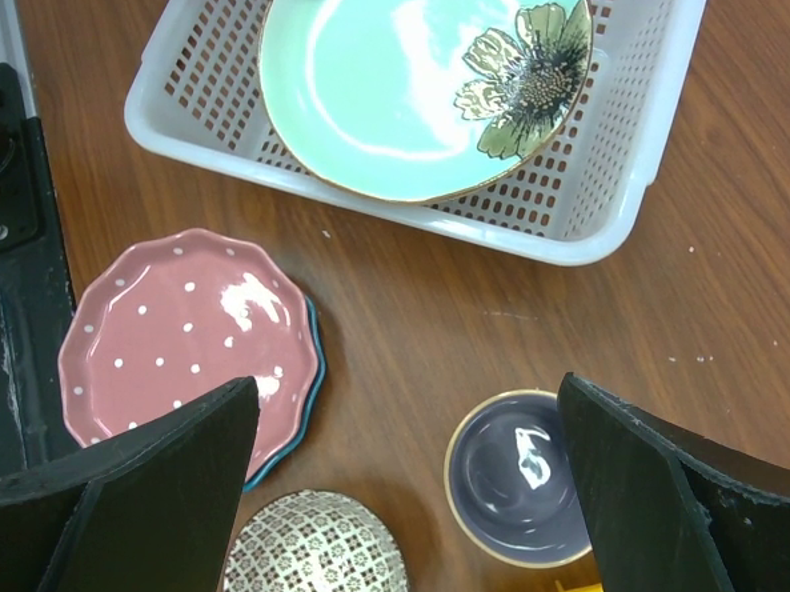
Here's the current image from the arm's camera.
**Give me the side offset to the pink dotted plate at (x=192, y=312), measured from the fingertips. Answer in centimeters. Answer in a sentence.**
Relative to the jaws, the side-to-side position of the pink dotted plate at (x=192, y=312) is 16.6 cm left.

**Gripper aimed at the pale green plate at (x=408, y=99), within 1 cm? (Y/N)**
N.

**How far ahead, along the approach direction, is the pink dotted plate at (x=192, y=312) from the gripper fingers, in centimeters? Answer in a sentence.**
Counting only the direction the gripper points, the pink dotted plate at (x=192, y=312) is ahead of the jaw tips by 18.0 cm.

